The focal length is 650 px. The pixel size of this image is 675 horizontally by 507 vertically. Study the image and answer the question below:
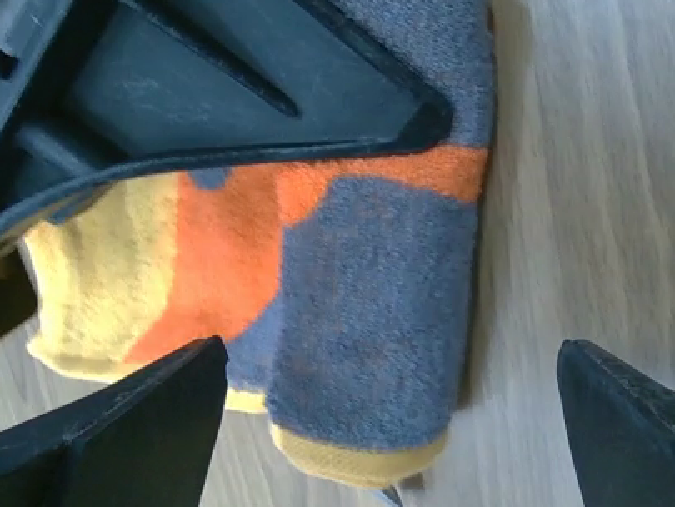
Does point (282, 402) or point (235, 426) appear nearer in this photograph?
point (282, 402)

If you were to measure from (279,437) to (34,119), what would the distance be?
0.101 meters

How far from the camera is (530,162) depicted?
0.549 feet

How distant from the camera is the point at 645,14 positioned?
0.477ft

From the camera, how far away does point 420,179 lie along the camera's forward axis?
0.165 metres

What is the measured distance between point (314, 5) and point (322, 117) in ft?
0.080

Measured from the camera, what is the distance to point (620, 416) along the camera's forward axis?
0.335 ft

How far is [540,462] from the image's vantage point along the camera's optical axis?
0.595ft

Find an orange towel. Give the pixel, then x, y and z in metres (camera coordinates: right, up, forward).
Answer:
(364, 252), at (0.007, 0.000, 0.173)

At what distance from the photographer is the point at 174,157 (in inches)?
6.33

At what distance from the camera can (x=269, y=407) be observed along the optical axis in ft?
0.616

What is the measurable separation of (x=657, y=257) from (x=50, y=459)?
0.136 m

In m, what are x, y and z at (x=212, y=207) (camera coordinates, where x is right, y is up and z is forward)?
(-0.040, 0.015, 0.222)

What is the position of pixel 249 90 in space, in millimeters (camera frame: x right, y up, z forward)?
(-20, 37, 155)

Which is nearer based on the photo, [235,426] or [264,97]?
[264,97]

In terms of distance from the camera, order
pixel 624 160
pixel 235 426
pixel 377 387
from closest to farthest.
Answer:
pixel 624 160
pixel 377 387
pixel 235 426

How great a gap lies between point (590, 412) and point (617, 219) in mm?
58

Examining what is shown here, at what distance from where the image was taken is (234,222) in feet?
0.717
